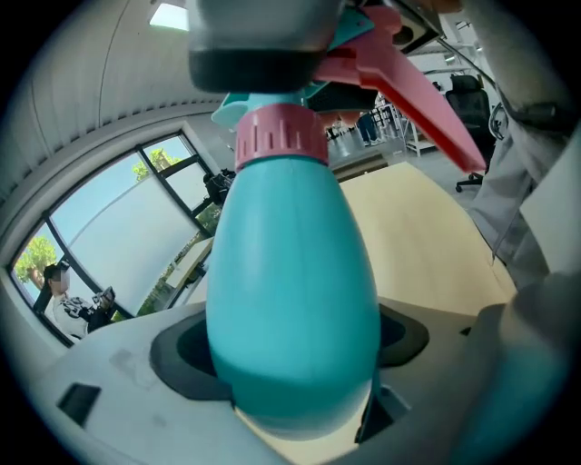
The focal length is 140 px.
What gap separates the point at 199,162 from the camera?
88.49 inches

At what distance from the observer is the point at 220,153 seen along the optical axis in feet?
7.100

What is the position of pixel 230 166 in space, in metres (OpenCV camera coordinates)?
(-1.218, -1.251, 2.322)

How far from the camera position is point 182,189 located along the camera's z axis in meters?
1.948

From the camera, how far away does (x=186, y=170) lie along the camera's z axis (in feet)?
6.641

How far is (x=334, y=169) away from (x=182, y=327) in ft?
10.463

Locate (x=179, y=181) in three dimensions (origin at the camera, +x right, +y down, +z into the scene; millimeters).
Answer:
(-2015, -898, 1906)

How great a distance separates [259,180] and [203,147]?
3.085 meters

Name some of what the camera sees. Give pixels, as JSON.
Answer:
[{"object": "pink collar", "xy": [280, 136]}]

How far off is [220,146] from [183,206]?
1.248 m

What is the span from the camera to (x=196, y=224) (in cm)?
208.9

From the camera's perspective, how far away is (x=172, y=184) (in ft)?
5.926

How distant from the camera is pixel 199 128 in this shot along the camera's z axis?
199.9cm

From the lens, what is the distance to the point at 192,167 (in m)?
2.121
